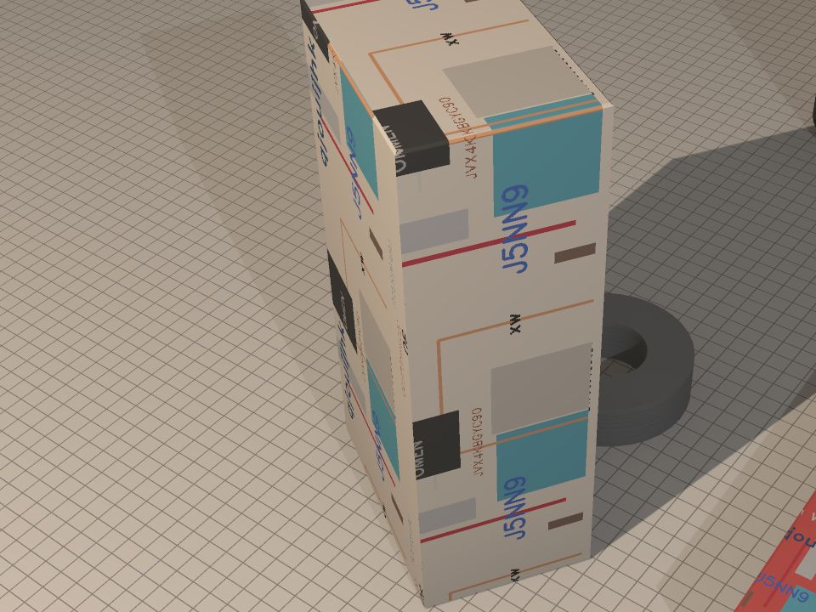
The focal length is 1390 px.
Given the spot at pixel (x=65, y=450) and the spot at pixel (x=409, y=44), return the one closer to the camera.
The spot at pixel (x=409, y=44).
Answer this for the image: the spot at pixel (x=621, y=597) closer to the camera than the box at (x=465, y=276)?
No.
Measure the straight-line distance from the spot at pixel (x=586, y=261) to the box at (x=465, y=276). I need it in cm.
Approximately 3.7cm.
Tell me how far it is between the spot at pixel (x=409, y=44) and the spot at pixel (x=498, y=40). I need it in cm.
Approximately 2.5cm.
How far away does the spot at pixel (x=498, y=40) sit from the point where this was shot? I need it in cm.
Approximately 38.9cm.
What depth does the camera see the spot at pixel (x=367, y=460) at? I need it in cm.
Approximately 50.1cm.
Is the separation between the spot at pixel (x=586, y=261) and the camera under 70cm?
Yes.
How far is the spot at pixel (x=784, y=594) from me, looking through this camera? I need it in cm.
Approximately 42.1cm.
